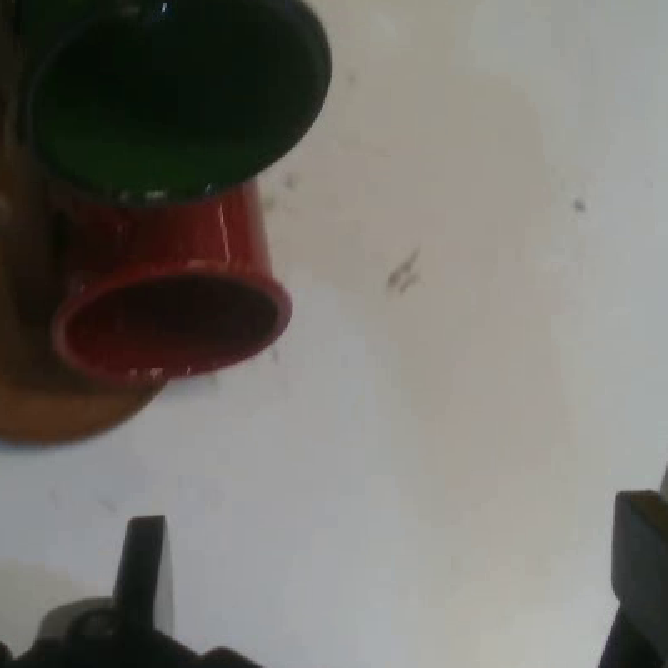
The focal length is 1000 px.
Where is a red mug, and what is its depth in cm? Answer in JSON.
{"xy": [174, 294], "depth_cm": 45.6}
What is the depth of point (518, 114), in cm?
55.2
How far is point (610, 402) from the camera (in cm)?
50.3
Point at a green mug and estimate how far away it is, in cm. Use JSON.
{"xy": [174, 80], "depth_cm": 31.4}
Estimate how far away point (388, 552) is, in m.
0.473
